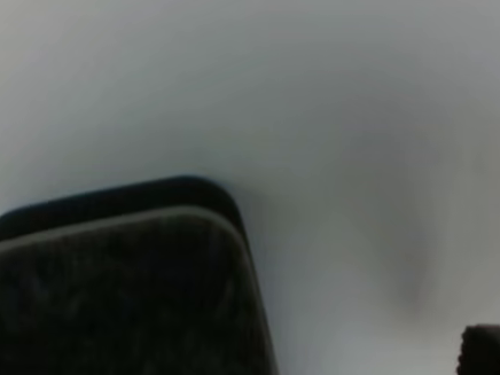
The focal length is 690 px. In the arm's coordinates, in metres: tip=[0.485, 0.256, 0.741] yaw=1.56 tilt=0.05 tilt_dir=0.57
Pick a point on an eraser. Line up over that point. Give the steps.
Eraser: at (116, 329)
Where the gripper would land: (220, 352)
Gap right in the picture: about -0.018 m
Gap up in the picture: about 0.005 m
Picture right, in the arm's axes = (cos(yaw), sin(yaw)) = (cos(1.56), sin(1.56)) = (0.011, 1.000)
Picture up, in the arm's axes = (-sin(yaw), cos(yaw)) = (-1.000, 0.011)
Move = gap right * picture right + gap up * picture up = -0.018 * (0.011, 1.000) + 0.005 * (-1.000, 0.011) = (-0.005, -0.018) m
Target = tip + move = (0.485, 0.256) + (-0.005, -0.018) = (0.480, 0.238) m
Length of the move = sqrt((-0.005)^2 + (-0.018)^2) = 0.019 m
Lined up to begin with (within 0.02 m)? 0.019 < 0.02, so yes
